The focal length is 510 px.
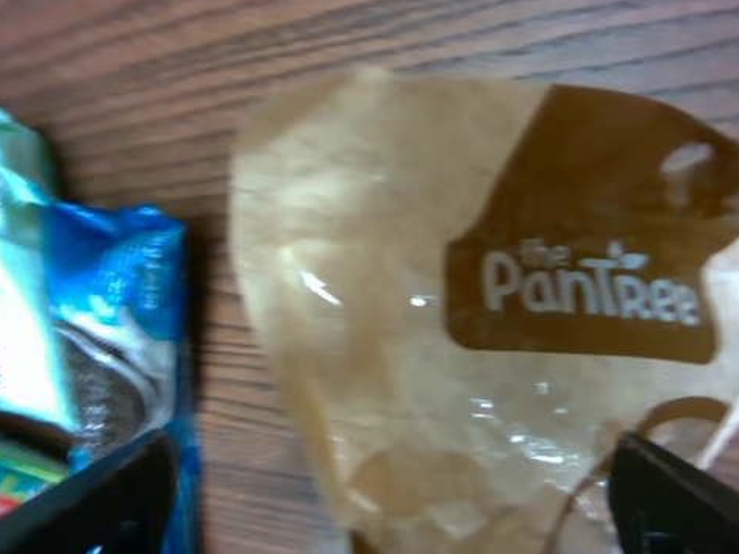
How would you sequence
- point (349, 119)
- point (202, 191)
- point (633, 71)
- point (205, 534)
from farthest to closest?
point (205, 534) → point (202, 191) → point (349, 119) → point (633, 71)

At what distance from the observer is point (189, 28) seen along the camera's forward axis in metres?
0.177

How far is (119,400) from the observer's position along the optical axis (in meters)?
0.162

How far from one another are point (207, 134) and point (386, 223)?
0.073m

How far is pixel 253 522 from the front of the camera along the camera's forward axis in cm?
20.2

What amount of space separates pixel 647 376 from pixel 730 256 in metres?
0.043

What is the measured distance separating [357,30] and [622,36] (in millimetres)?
80

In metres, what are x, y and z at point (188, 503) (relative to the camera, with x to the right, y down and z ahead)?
(-0.070, 0.088, 0.199)

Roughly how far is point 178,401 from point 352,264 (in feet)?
0.257

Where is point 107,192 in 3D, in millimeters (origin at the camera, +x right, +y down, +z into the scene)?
(-100, -32, 197)

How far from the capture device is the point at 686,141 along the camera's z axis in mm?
140

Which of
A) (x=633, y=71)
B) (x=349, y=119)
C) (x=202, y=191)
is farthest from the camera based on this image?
(x=202, y=191)

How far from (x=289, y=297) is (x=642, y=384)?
118 millimetres

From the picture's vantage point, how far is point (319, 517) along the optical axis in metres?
0.194

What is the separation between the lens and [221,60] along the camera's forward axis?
0.577 feet

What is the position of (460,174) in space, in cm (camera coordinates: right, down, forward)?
(2.9, -3.3, 16.0)

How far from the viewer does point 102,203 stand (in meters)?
0.198

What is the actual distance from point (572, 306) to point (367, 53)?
10.3 centimetres

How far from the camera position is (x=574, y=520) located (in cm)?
16.6

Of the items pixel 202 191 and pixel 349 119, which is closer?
pixel 349 119

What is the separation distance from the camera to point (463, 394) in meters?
0.169

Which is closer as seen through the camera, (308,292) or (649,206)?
(649,206)
